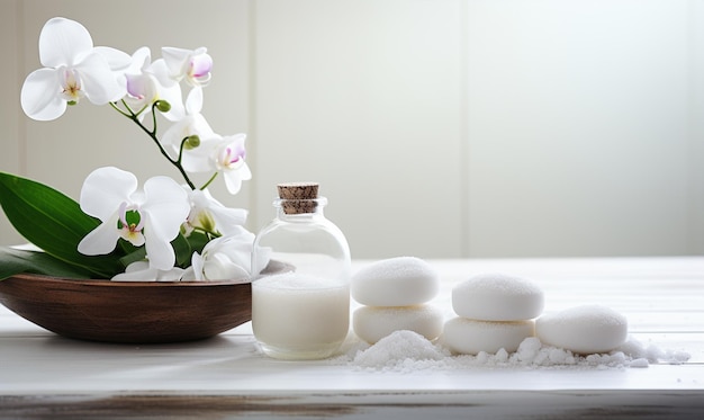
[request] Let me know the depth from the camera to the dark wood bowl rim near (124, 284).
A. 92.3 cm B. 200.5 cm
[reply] A. 92.3 cm
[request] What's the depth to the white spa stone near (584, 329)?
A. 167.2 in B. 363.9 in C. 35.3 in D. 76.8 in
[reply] C. 35.3 in
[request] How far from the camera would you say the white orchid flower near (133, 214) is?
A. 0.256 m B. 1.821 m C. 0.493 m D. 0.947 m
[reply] D. 0.947 m
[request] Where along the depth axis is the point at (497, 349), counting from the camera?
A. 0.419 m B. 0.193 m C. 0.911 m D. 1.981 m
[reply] C. 0.911 m
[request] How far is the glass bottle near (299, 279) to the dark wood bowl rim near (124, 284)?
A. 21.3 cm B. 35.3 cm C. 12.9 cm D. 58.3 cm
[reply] C. 12.9 cm
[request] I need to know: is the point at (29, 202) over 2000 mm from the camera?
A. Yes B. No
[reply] B. No
